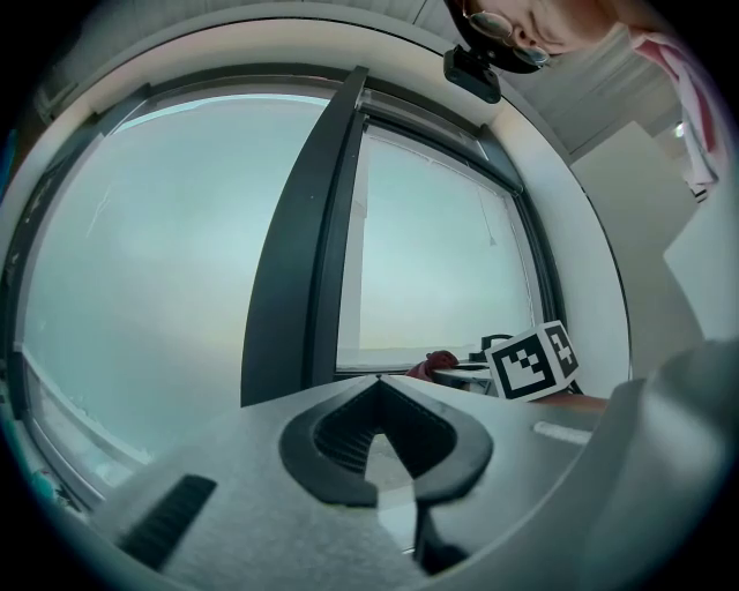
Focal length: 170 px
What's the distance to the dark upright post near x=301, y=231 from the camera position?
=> About 9.4in
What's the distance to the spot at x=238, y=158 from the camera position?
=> About 12.8in
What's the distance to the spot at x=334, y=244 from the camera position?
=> About 11.1in
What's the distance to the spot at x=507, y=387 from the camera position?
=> About 5.2in
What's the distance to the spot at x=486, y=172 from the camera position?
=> About 22.5in
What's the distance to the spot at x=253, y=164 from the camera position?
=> About 13.1in
